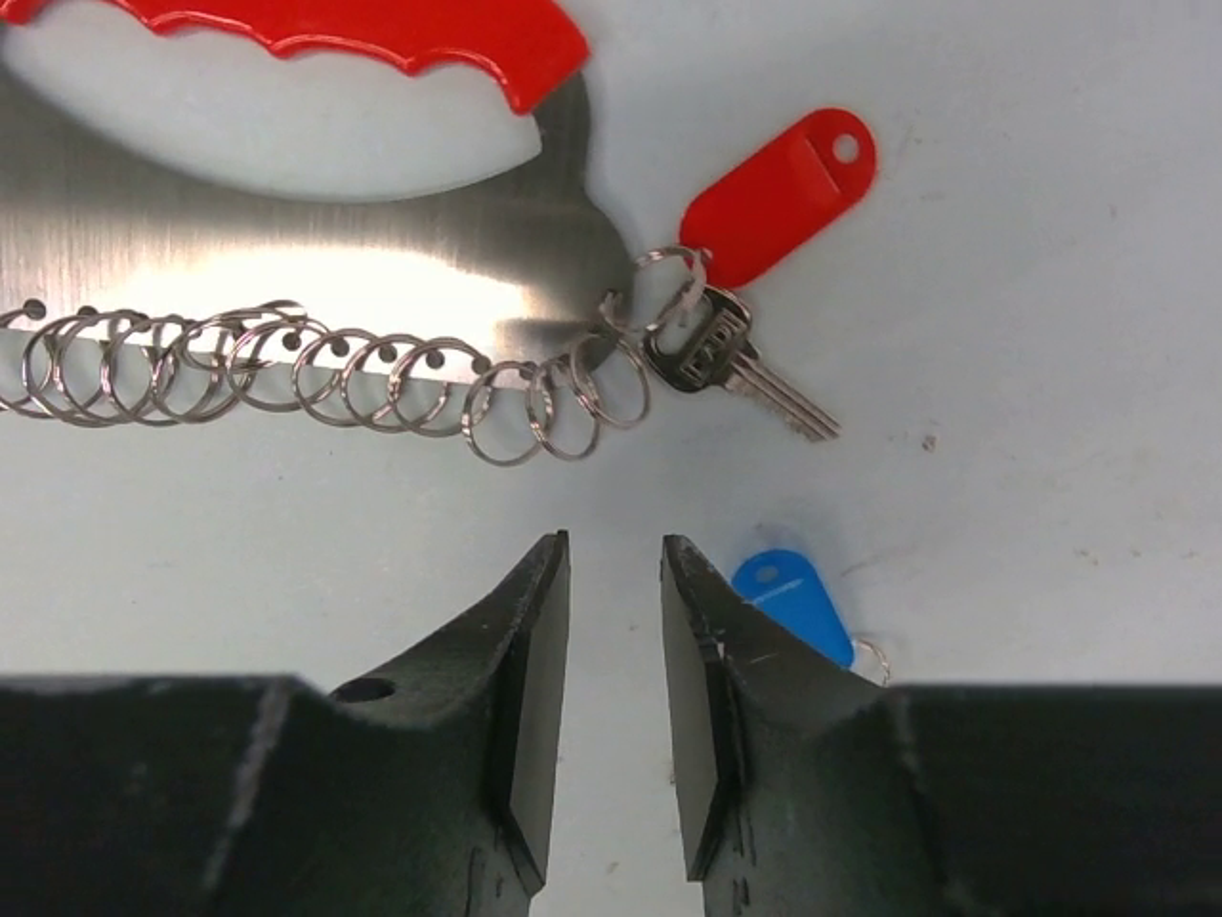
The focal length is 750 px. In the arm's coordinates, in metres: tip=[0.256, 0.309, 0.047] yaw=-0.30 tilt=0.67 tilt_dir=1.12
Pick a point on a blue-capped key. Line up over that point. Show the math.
Blue-capped key: pixel (778, 581)
Spot straight below the gripper: (600, 505)
Error right in the picture ~ 0.043 m
Error up in the picture ~ -0.019 m
Picture right, in the arm's axes = (cos(yaw), sin(yaw)) = (cos(-0.30), sin(-0.30)) = (0.955, -0.296)
Picture up, in the arm's axes = (-sin(yaw), cos(yaw)) = (0.296, 0.955)
Move = error right * picture right + error up * picture up = 0.043 * (0.955, -0.296) + (-0.019) * (0.296, 0.955) = (0.035, -0.031) m
Goal = tip + move = (0.256, 0.309) + (0.035, -0.031) = (0.291, 0.278) m
Distance to move = sqrt(0.035**2 + (-0.031)**2) = 0.047 m
Lined up already (within 0.02 m)? 0.047 >= 0.02, so no
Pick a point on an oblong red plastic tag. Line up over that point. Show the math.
Oblong red plastic tag: pixel (816, 170)
Spot straight below the gripper: (600, 505)
Error right in the picture ~ 0.047 m
Error up in the picture ~ 0.074 m
Picture right, in the arm's axes = (cos(yaw), sin(yaw)) = (cos(-0.30), sin(-0.30)) = (0.955, -0.296)
Picture up, in the arm's axes = (-sin(yaw), cos(yaw)) = (0.296, 0.955)
Move = error right * picture right + error up * picture up = 0.047 * (0.955, -0.296) + 0.074 * (0.296, 0.955) = (0.067, 0.057) m
Goal = tip + move = (0.256, 0.309) + (0.067, 0.057) = (0.323, 0.366) m
Distance to move = sqrt(0.067**2 + 0.057**2) = 0.088 m
Lined up already (within 0.02 m)? 0.088 >= 0.02, so no
